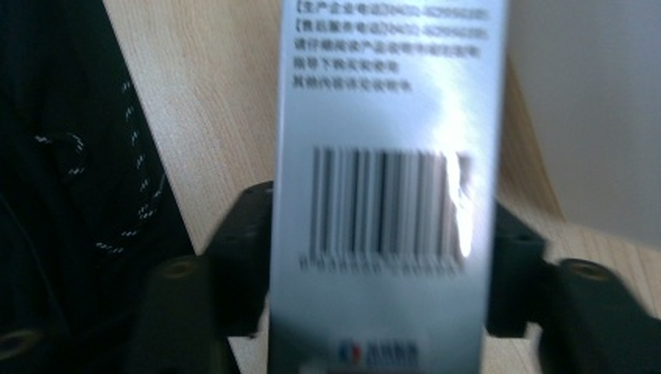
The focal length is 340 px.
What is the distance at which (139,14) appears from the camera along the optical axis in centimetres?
13.7

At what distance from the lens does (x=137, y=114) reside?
208 mm

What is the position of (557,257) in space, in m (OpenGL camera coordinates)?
(0.097, -0.030, -0.143)

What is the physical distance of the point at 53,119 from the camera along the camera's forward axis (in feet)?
0.585

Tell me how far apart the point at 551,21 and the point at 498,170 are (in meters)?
0.059

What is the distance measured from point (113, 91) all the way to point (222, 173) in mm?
115

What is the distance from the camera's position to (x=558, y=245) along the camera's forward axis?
0.142 meters

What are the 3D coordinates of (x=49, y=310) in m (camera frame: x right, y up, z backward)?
(-0.134, -0.059, -0.161)

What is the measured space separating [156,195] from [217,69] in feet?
0.346

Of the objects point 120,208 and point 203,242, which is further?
point 120,208

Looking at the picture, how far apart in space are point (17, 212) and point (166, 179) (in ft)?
0.233

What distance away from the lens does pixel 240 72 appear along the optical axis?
0.139 metres

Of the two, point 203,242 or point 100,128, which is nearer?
point 203,242

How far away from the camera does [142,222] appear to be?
0.203 meters

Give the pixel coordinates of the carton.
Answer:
[385, 187]

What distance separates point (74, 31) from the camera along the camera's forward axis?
7.43 inches

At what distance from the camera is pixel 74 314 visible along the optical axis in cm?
17.0

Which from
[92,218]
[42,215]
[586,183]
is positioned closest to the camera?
[586,183]
